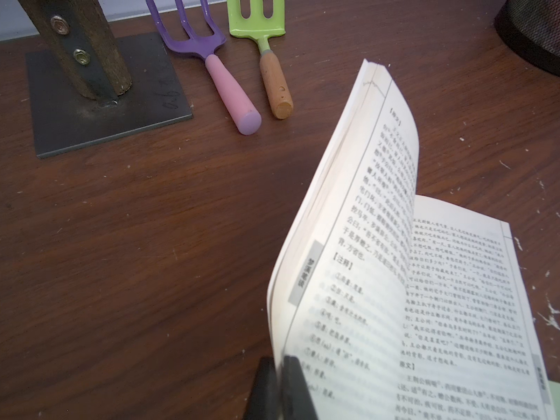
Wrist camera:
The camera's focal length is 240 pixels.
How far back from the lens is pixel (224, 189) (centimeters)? 21.9 centimeters
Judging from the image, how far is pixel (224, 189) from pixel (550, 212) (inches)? 12.8 inches
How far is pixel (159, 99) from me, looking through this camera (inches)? 10.2 inches
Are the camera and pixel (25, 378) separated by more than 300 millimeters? no
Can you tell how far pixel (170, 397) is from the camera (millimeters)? 148 millimeters
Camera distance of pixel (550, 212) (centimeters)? 23.5 centimeters
